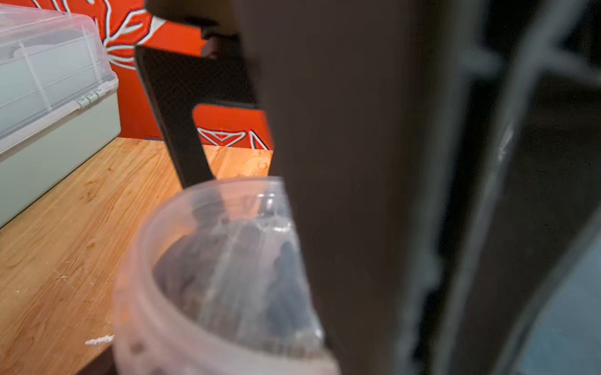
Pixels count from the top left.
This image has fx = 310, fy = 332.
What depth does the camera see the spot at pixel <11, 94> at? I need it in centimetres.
39.4 centimetres, roughly.
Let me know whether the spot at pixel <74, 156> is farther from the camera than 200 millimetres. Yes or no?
yes
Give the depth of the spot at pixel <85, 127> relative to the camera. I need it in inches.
The spot at pixel <85, 127> sits about 20.6 inches away.
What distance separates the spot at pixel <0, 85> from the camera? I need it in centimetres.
Roughly 38.0 centimetres.
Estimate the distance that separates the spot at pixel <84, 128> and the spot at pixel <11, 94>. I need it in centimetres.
Around 12.9 centimetres.
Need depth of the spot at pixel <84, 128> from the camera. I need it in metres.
It's about 0.522 metres away.
